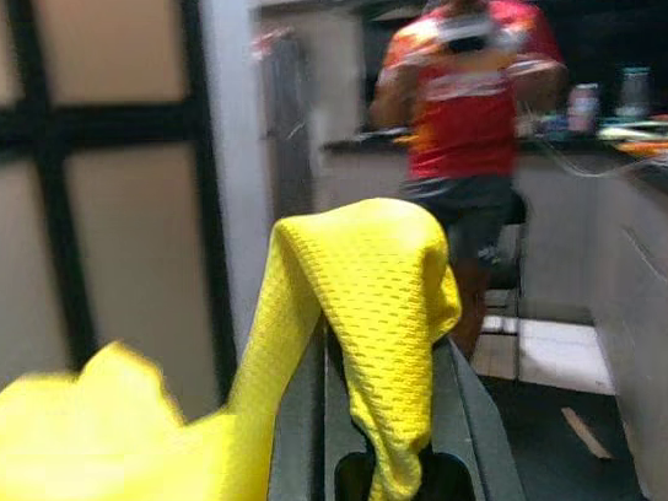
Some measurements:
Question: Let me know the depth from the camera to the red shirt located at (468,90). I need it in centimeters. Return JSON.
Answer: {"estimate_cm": 138.2}

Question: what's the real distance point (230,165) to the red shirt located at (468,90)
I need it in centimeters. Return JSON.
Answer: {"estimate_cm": 70.6}

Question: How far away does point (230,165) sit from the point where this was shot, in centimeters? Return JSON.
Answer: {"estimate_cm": 115.3}

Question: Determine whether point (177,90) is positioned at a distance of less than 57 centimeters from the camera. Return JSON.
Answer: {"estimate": false}

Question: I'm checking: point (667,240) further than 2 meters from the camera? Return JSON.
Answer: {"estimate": false}

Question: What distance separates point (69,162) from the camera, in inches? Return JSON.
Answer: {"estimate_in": 34.0}

